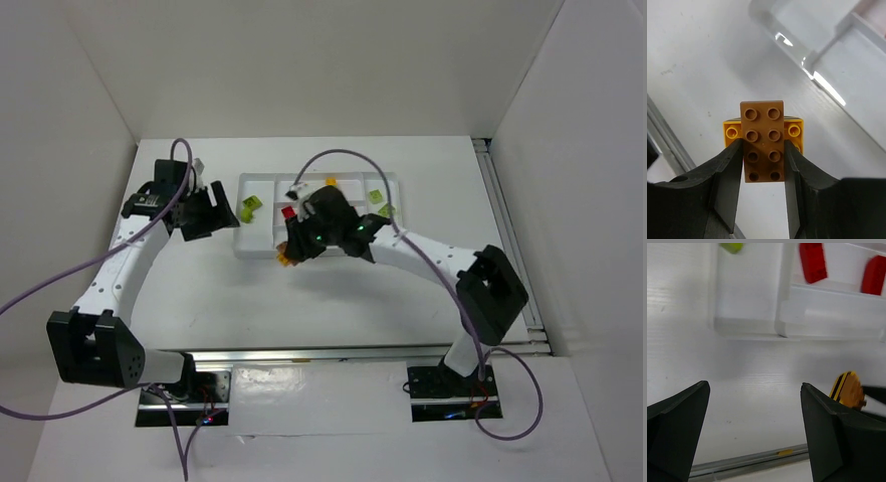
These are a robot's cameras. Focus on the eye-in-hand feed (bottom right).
Let me know the depth of the tray near column 745, row 326. No need to be exact. Use a full sentence.

The camera depth at the tray near column 745, row 326 is 307mm.

Need depth of the surface at column 832, row 312 from the camera. No need to be exact. Use a full sentence.

The estimated depth of the surface at column 832, row 312 from the camera is 361mm.

How far away from the viewer does the surface at column 782, row 461 sit? No need to be exact. Use a full sentence.

The surface at column 782, row 461 sits 431mm from the camera.

Determine whether the surface at column 882, row 310 is located at a distance greater than 200mm from the camera. Answer yes or no.

yes

Tell me the distance from the camera to the surface at column 718, row 388. No need to be exact. Use a full sentence.

The depth of the surface at column 718, row 388 is 322mm.

Depth estimate for the surface at column 767, row 422, please. No need to be exact. Use a full sentence.

The camera depth at the surface at column 767, row 422 is 384mm.

what depth is the surface at column 807, row 466 at
No need to be exact. Use a full sentence.

In this image, the depth of the surface at column 807, row 466 is roughly 462mm.

Estimate the camera's range to the surface at column 791, row 318. No need to be exact. Use a full sentence.

The photo places the surface at column 791, row 318 at a depth of 332mm.

